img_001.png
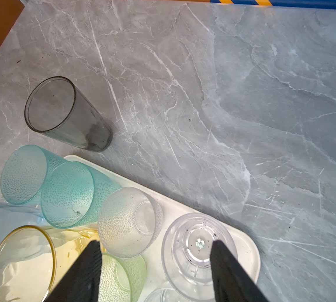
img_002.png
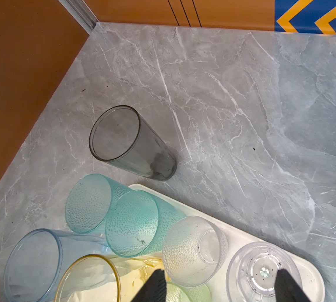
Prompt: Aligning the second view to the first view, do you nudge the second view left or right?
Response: Left

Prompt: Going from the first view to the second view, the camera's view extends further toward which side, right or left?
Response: Left

